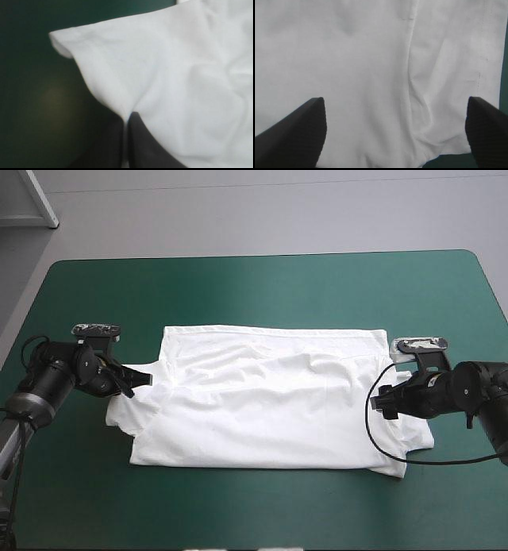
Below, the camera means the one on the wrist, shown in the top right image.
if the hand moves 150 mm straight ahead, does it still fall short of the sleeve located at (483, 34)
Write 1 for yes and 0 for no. 0
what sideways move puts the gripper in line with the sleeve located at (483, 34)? 83 mm to the right
